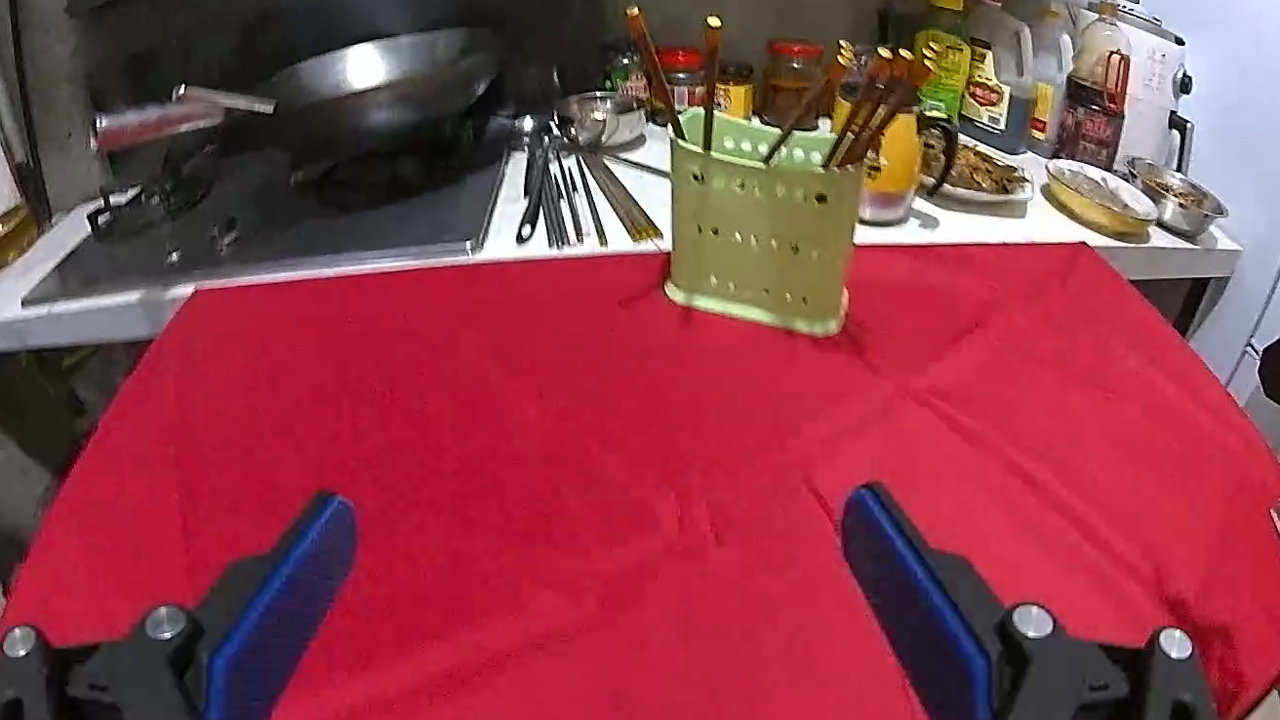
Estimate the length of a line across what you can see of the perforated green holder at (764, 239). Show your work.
Real size: about 13.0 cm
Opposite edges: (672, 206), (852, 240)
Apparent size = sqrt((852 - 672)^2 + (240 - 206)^2) = 183 px
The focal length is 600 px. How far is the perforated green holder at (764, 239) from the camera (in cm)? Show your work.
Distance = focal length * real size / apparent size = 600 * 13.0 / 183 = 42.6 cm
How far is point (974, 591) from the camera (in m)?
0.07
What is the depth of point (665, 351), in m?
0.42
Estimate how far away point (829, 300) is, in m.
0.41
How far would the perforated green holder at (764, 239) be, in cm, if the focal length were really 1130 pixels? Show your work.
Distance = focal length * real size / apparent size = 1130 * 13.0 / 183 = 80.3 cm
